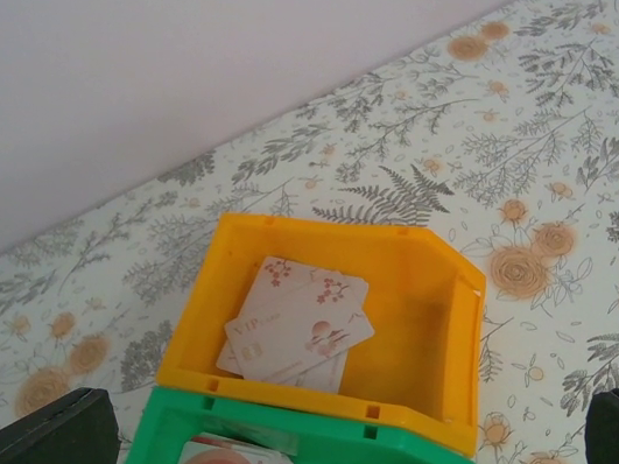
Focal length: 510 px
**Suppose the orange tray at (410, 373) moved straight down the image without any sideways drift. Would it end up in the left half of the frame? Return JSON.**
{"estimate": "no"}

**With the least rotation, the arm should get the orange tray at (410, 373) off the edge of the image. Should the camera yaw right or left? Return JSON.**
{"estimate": "left"}

